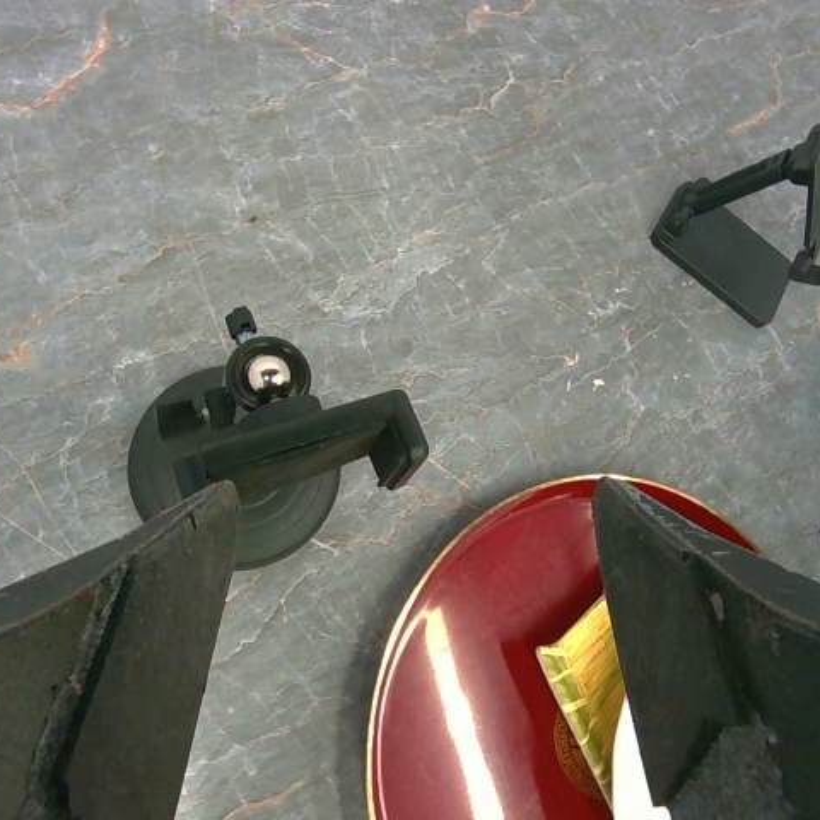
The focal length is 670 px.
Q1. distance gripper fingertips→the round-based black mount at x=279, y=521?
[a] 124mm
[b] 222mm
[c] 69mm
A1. b

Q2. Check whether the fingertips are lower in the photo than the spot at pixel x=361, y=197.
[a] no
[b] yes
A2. b

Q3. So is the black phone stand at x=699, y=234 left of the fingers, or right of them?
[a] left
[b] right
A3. b

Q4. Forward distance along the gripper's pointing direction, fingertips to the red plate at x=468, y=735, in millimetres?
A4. 16mm

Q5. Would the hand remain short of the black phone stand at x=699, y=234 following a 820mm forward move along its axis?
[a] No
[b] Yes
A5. a

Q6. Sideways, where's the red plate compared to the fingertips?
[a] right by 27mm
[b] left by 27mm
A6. a

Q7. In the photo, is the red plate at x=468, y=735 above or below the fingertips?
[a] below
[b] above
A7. a

